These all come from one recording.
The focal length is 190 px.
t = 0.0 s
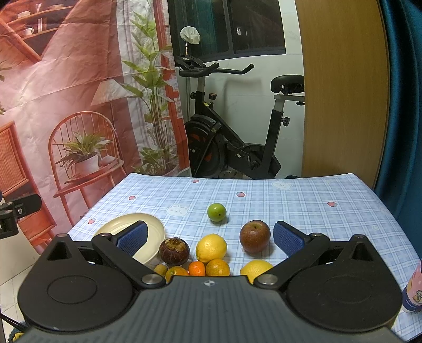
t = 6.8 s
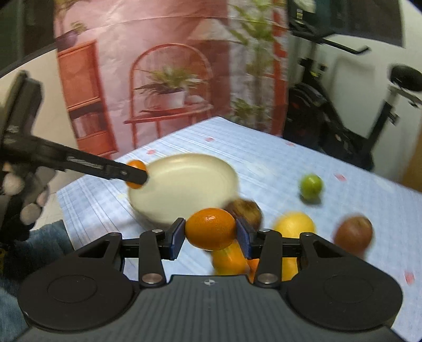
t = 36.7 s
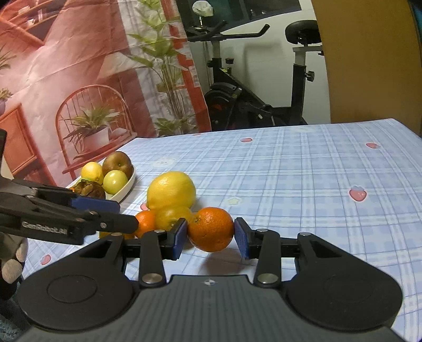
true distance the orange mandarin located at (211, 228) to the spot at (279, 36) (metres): 1.33
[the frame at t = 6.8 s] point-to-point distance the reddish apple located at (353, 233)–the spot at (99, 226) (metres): 0.38
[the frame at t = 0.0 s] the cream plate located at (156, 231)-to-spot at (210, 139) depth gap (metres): 0.91
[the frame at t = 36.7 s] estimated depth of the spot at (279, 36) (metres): 0.98
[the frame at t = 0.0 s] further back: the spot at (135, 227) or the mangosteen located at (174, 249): mangosteen located at (174, 249)
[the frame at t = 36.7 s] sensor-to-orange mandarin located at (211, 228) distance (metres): 0.13
